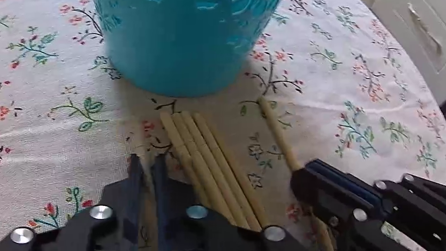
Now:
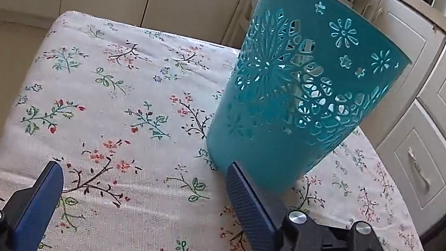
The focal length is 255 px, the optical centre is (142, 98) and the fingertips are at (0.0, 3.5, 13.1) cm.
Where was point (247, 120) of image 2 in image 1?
[105, 4]
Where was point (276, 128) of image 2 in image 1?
out of view
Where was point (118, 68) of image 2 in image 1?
[4, 3]
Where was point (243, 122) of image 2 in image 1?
[104, 8]
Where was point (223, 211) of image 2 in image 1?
[131, 134]
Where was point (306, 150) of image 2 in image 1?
[212, 18]
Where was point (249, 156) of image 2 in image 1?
[136, 50]
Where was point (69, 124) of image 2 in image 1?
out of view
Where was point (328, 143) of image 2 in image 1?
out of view
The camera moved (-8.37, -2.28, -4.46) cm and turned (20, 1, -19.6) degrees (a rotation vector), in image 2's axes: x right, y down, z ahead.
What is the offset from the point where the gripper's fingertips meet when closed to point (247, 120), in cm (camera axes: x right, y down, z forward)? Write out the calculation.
In image 1: (105, 4)
Lens distortion: small
Without the rotation = (105, 4) rotated by (-20, -1, 19.6) degrees = (120, 88)
Shift in x = 120 - 247 = -127 px
Pixels from centre = 120 - 142 = -22 px
Depth = (focal length * move right - pixels from centre * move ahead) / shift = (255 * (-8.37) - (-22) * (-4.46)) / (-127) = (-2134.35 - 98.12) / (-127) = -2232.47 / (-127) = 17.6 cm
Right of the camera: about 7.7 cm
Down from the camera: about 1.7 cm
Offset = (right, down, depth) - fingertips = (7.7, 1.7, 17.6) - (0.0, 3.5, 13.1) = (7.7, -1.8, 4.5) cm
If I closed now, would that point be between the fingertips? no
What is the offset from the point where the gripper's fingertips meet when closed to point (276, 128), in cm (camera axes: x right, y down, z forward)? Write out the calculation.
In image 1: out of view, so can't triangulate
Depth: about 15.1 cm
Right of the camera: about 8.8 cm
Down from the camera: about 2.0 cm
Offset = (right, down, depth) - fingertips = (8.8, 2.0, 15.1) - (0.0, 3.5, 13.1) = (8.8, -1.5, 2.0) cm
If I closed now, would that point be between the fingertips? no
